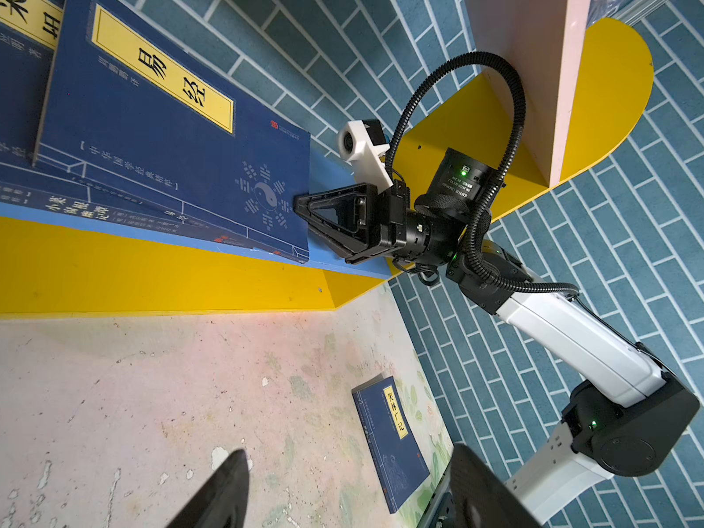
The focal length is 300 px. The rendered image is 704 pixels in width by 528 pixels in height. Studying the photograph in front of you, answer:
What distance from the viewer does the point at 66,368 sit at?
9.38 inches

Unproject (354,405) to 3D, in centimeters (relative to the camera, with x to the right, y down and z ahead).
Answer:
(0.4, 23.7, 50.9)

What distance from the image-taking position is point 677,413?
282 mm

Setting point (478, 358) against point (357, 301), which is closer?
point (357, 301)

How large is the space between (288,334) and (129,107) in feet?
1.10

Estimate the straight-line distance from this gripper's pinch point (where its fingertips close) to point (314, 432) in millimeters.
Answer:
367

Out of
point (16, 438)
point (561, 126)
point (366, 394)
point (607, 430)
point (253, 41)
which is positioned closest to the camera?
point (16, 438)

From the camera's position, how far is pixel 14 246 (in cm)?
24.2

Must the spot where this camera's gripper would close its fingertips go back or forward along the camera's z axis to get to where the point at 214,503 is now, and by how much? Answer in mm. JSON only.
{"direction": "back", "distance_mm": 24}

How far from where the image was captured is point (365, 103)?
0.63 metres

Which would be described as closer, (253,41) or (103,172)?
(103,172)

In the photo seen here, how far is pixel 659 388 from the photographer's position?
0.972 ft

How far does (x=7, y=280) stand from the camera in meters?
0.23

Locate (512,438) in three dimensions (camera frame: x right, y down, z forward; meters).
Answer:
(0.417, 0.426, 0.740)

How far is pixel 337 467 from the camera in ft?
1.36

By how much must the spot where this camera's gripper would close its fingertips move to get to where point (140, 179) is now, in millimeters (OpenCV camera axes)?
(-124, -104, 89)

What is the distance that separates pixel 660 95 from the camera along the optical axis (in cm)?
65.2

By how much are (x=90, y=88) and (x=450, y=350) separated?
2.817 feet

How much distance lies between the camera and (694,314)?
0.59 metres

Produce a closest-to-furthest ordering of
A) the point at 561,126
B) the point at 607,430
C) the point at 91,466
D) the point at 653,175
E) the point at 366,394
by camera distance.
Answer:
the point at 91,466, the point at 561,126, the point at 607,430, the point at 366,394, the point at 653,175

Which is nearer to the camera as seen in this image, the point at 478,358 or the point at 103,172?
the point at 103,172

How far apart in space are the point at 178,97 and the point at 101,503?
292 mm

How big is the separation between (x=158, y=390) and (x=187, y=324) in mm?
75

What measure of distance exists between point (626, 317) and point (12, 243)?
975 mm

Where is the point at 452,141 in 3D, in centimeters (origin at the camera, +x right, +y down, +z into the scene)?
(15.7, -17.6, 48.3)

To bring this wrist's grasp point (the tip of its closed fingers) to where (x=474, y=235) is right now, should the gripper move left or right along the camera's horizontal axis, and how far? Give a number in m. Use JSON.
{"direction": "right", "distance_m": 0.130}

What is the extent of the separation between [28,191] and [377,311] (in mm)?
654
